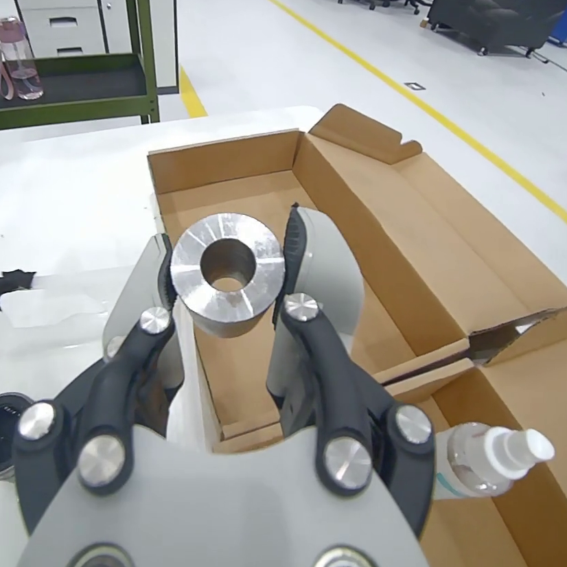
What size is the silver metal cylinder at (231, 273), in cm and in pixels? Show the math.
True size: about 3.8 cm
Opposite edges: (198, 221), (259, 317)
Size in pixels = sqrt((259 - 198)^2 + (317 - 221)^2) = 114 px
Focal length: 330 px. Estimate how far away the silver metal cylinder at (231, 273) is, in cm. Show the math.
Distance from the camera = focal length * true size / size in pixels = 330 * 3.8 / 114 = 11.0 cm
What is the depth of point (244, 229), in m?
0.113
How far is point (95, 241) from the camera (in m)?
0.401
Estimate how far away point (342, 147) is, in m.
0.478
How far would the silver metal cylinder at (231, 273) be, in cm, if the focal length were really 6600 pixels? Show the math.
Distance from the camera = focal length * true size / size in pixels = 6600 * 3.8 / 114 = 220.0 cm
